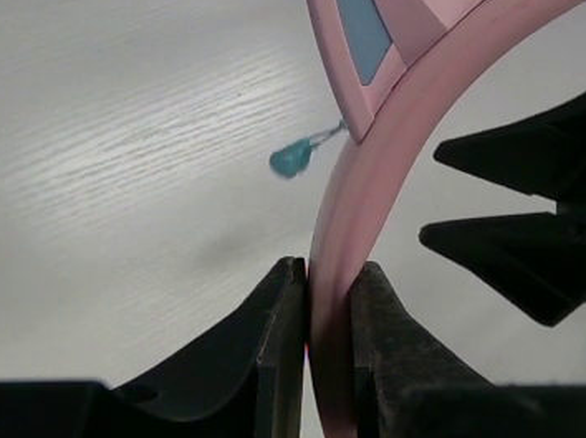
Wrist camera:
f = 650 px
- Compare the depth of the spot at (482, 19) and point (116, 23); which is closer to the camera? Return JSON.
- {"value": "spot at (482, 19)"}
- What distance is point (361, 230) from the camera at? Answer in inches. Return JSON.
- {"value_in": 4.9}
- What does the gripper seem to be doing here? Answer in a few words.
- Holding a curved pink object
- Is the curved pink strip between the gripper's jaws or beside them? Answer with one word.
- Between
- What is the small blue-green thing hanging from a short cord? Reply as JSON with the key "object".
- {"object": "tassel"}
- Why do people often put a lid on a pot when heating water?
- A lid keeps heat in, so the water boils faster.
